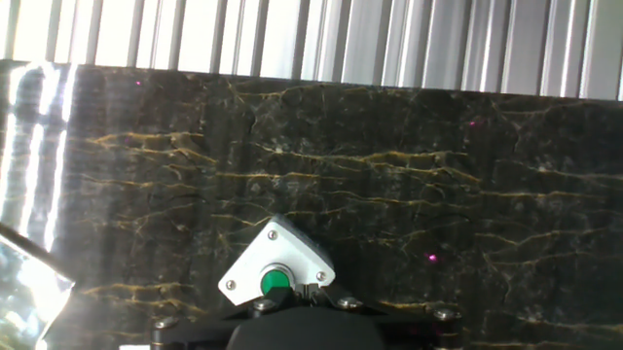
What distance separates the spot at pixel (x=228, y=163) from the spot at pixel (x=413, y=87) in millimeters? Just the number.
195
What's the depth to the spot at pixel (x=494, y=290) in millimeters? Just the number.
429
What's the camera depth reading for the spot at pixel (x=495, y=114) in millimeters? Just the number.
429
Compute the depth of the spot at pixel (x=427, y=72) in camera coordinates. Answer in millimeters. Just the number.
429
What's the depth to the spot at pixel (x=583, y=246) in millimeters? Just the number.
429
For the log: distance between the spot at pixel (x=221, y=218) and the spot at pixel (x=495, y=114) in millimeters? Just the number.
285
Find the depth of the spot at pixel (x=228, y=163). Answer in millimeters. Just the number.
427
